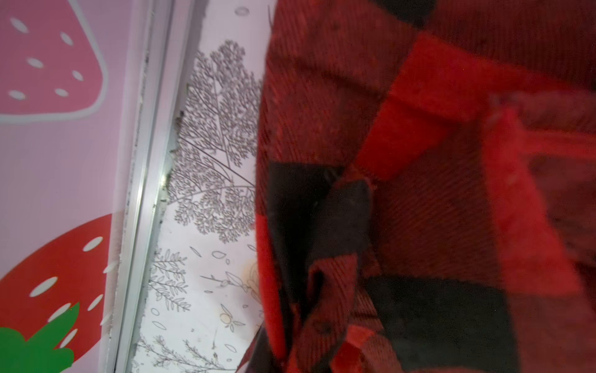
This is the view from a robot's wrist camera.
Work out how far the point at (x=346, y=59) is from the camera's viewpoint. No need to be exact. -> Approximately 7 centimeters.
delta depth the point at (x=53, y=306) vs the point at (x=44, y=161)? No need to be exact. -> Approximately 4 centimeters.
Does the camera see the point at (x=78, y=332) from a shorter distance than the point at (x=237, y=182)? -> No.
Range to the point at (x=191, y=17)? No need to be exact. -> Approximately 9 centimeters.
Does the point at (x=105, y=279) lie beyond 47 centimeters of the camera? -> No.
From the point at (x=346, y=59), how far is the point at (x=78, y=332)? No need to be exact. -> Approximately 32 centimeters.
